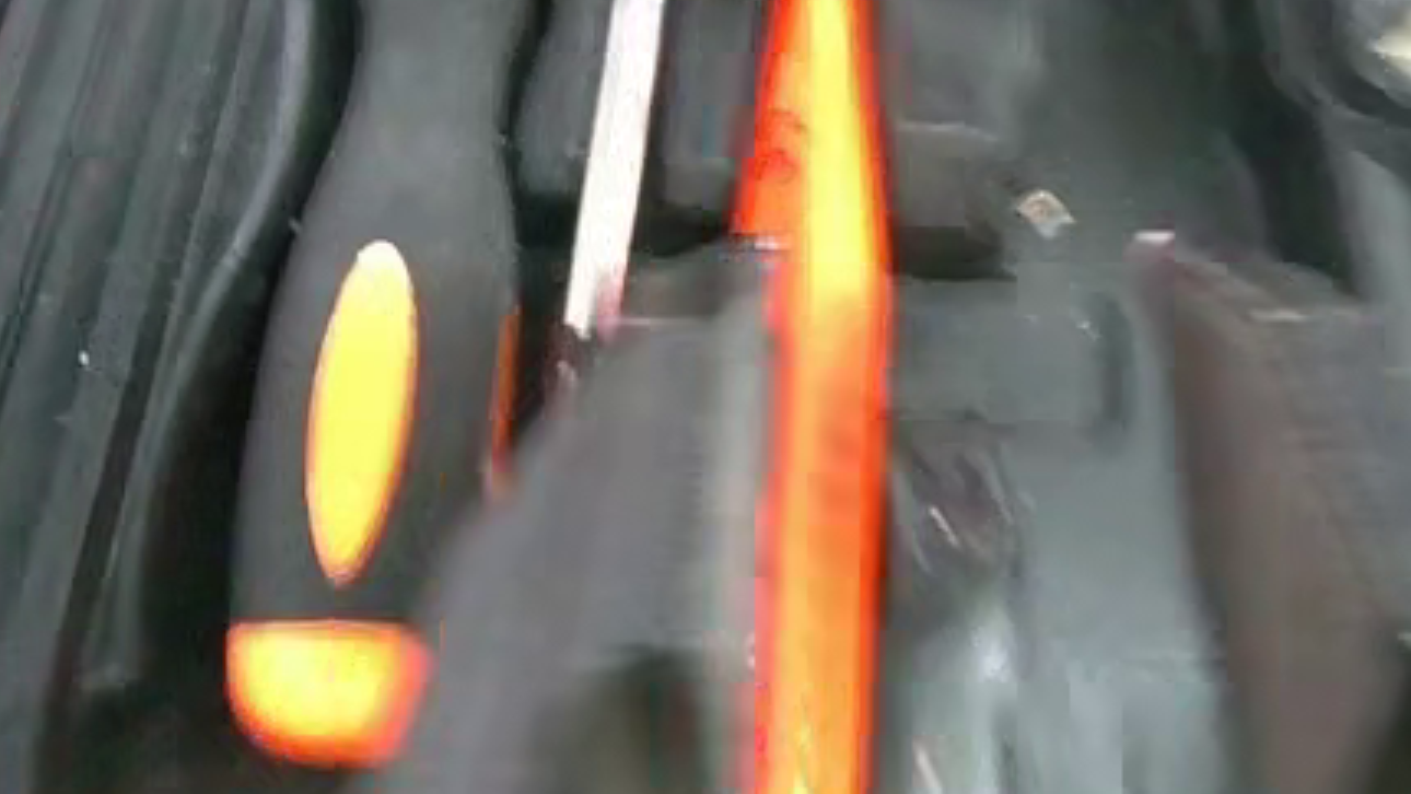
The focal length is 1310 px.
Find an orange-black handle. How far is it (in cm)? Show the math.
Pixel: (388, 349)
Edge pixels: (272, 331), (511, 371)
Size in the image = √((511 - 272)² + (371 - 331)²) = 242 px
Physical size ≈ 2.2 cm
Distance = focal length · physical size / size in the image = 1310 · 2.2 / 242 = 11.9 cm
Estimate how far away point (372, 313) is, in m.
0.12
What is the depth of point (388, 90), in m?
0.13
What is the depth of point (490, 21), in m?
0.14
